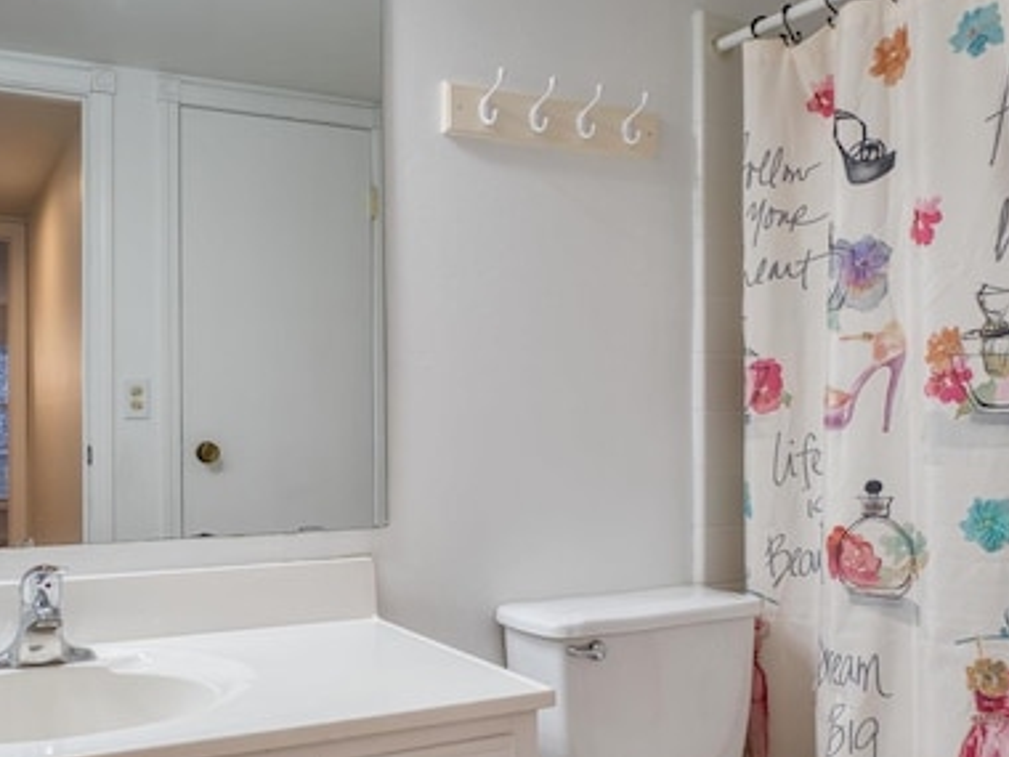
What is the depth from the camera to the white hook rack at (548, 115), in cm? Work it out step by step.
Opposite edges: (439, 103), (658, 124)
True size across the line of sight ≈ 39.4 cm
Size in the image = √((658 - 439)² + (124 - 103)²) = 220 px
Focal length ≈ 1070 px
Depth = focal length × true size / size in the image = 1070 × 39.4 / 220 = 191.6 cm
